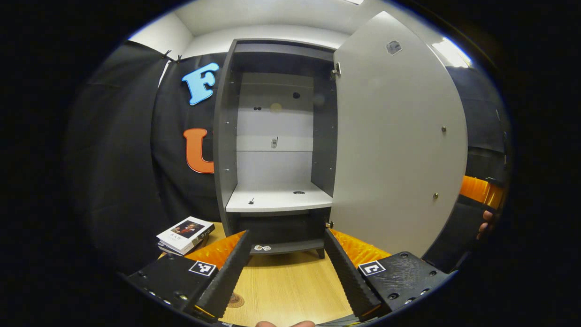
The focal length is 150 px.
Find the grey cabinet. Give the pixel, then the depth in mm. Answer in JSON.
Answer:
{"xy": [225, 137], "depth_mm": 414}

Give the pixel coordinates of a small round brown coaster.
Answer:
(235, 300)

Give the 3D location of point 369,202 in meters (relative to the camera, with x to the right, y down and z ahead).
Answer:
(0.171, 0.095, 0.282)

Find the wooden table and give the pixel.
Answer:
[283, 282]

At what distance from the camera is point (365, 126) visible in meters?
0.298

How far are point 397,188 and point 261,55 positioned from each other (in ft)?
1.824

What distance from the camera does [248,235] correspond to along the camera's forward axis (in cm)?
13.4

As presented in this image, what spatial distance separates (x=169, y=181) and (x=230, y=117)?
687mm

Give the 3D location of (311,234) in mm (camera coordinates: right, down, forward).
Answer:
(83, 313, 521)

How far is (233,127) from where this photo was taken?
1.746 feet

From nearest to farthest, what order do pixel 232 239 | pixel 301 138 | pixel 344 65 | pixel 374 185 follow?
pixel 232 239 < pixel 374 185 < pixel 344 65 < pixel 301 138

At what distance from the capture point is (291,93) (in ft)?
2.035

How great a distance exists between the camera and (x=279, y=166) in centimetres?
66.2

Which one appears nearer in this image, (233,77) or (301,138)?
(233,77)

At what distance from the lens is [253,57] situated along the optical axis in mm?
372

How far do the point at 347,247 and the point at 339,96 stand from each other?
1.459ft

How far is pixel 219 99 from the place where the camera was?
1.059ft

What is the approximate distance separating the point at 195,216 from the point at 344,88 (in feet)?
3.552

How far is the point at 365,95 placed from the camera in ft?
0.927

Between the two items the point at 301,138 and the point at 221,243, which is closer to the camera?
the point at 221,243
